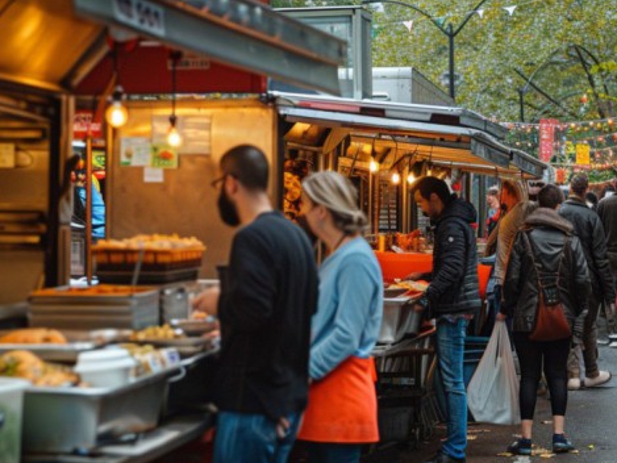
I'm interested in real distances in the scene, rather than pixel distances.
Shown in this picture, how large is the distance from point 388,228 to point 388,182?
30.1 inches

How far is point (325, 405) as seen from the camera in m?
5.95

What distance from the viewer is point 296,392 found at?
5473mm

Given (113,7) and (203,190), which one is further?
(203,190)

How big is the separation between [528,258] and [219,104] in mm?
2957

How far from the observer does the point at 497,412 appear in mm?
9927

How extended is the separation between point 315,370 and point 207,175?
8.69 feet

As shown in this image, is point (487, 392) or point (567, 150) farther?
point (567, 150)

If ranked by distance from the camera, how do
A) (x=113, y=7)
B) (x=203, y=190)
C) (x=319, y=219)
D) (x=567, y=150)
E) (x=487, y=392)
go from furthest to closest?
(x=567, y=150), (x=487, y=392), (x=203, y=190), (x=319, y=219), (x=113, y=7)

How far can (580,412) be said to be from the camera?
11.7 meters

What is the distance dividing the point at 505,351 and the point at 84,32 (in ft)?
15.6

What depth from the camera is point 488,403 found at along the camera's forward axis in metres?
9.95

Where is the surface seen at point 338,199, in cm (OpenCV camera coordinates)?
(15, -16, 605)

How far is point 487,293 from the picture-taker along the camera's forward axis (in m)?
12.4

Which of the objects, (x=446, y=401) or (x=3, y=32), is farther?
(x=446, y=401)

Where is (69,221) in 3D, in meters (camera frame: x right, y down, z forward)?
(-1.42, -0.06, 7.19)

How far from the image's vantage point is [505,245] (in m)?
12.3

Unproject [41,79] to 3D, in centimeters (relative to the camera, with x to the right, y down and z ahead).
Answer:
(-149, -85, 677)

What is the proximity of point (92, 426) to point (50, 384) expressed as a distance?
0.26 m

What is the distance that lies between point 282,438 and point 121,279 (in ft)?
5.48

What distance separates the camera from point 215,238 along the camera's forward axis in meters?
8.22

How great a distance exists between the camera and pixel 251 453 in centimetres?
532

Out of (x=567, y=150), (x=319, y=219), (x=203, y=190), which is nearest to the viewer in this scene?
(x=319, y=219)
